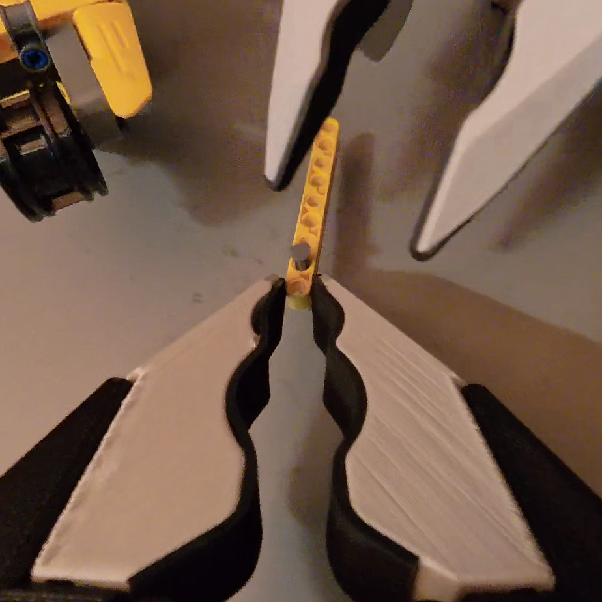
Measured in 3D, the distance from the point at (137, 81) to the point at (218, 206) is 70 millimeters.
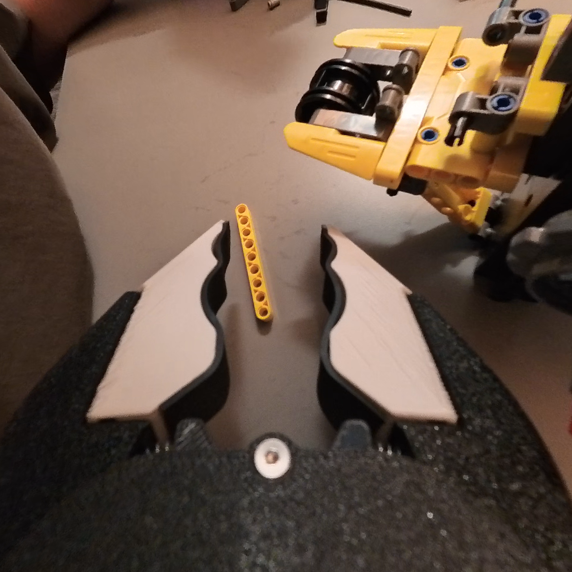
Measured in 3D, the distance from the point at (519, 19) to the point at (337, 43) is 63 millimeters.
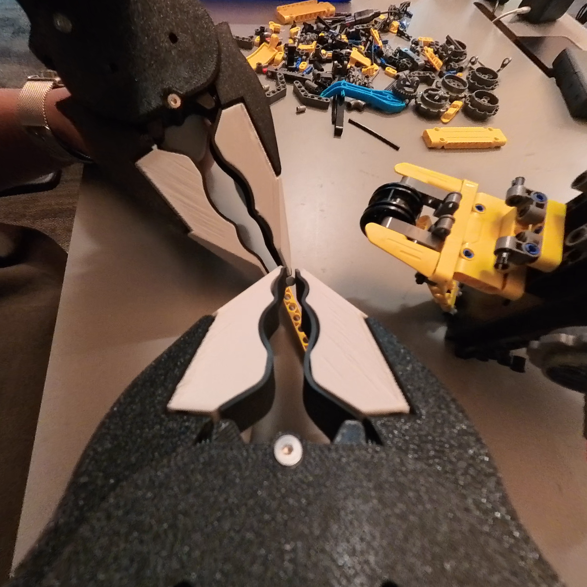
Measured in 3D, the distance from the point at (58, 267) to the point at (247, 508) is 308 millimeters.
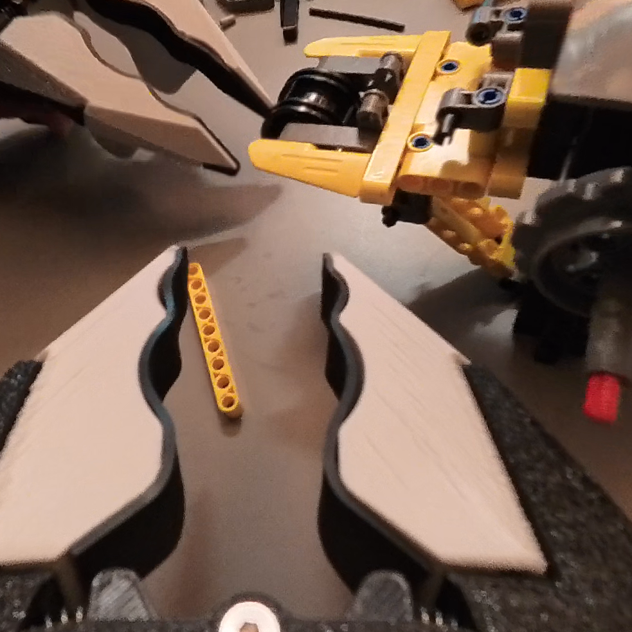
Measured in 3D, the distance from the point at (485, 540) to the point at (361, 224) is 174 millimeters.
